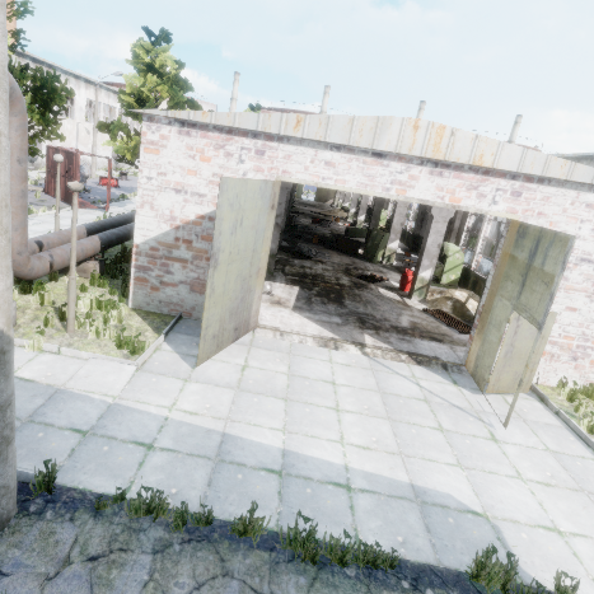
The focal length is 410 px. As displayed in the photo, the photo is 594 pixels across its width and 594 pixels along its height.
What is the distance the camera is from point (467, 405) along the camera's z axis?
938cm

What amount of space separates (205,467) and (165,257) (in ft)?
19.6

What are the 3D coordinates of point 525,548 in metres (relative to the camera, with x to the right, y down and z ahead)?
(2.99, 3.31, 5.92)

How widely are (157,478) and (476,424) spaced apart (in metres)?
6.30

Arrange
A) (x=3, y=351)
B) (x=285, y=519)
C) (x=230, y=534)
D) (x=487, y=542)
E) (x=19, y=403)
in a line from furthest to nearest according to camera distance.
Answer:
1. (x=19, y=403)
2. (x=487, y=542)
3. (x=285, y=519)
4. (x=230, y=534)
5. (x=3, y=351)

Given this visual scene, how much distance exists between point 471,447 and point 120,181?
4189cm

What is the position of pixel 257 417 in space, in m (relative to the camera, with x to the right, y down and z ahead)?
(-0.74, 2.12, 7.34)

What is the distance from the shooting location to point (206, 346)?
27.7 feet

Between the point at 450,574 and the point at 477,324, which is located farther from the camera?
the point at 477,324

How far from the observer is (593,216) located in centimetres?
992

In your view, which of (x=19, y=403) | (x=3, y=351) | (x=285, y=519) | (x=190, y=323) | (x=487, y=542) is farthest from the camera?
(x=190, y=323)

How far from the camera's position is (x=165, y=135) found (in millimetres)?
9376

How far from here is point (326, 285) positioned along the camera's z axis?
16.1m

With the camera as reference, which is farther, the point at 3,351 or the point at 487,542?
the point at 487,542

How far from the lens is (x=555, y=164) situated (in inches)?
367

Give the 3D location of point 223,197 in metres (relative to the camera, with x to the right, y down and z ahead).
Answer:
(-1.40, -1.86, 7.39)

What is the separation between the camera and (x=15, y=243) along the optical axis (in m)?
8.25

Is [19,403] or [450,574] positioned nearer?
[450,574]

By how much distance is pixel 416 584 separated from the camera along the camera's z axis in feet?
16.5

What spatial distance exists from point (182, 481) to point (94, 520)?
46.6 inches

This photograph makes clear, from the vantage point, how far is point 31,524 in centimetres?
449

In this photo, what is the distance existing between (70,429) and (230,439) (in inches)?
97.1

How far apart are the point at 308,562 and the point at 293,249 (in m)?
16.9
